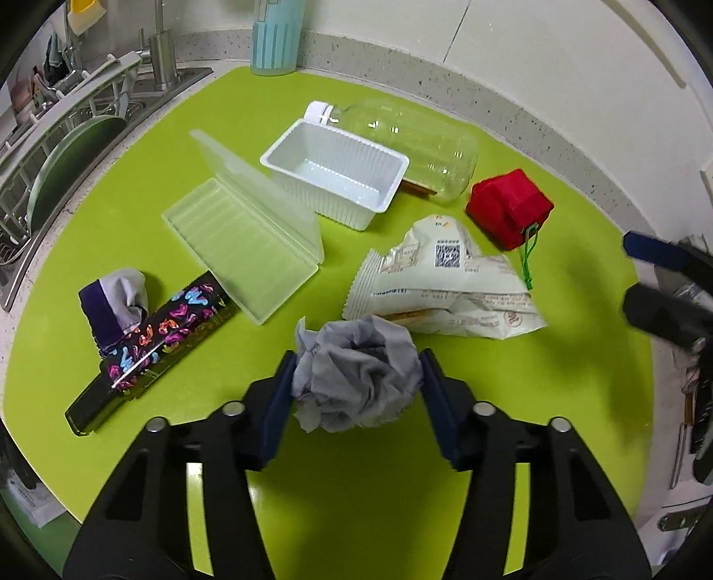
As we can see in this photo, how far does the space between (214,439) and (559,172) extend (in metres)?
0.49

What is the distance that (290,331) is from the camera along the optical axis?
140 mm

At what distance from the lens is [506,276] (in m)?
0.14

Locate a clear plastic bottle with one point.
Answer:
(414, 144)

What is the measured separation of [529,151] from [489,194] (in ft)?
0.80

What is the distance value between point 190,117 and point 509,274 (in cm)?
31.4

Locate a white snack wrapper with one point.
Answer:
(441, 285)

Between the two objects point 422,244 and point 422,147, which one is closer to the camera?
point 422,244

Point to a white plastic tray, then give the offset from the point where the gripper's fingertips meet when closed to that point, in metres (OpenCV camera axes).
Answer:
(334, 174), offset (-0.016, -0.119, 0.059)

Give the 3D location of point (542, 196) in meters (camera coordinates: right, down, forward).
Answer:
(0.142, -0.070, 0.166)

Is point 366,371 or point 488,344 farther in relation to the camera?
point 488,344

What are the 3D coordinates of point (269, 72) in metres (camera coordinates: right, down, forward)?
(-0.109, -0.272, 0.254)

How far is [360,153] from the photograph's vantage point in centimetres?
16.8

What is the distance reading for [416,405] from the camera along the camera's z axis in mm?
137

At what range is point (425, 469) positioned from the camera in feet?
0.40

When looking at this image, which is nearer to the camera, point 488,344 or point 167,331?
point 167,331

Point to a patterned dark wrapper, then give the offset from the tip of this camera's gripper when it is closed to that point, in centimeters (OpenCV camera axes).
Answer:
[151, 343], offset (-9.5, -0.9, -3.0)

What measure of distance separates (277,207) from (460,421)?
0.411 feet

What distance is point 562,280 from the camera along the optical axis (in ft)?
0.68

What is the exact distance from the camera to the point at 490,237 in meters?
0.20

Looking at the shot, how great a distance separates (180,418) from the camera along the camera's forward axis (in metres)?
0.11

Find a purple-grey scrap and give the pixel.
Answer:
[116, 303]

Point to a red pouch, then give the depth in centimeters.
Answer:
[508, 207], 16.4 centimeters
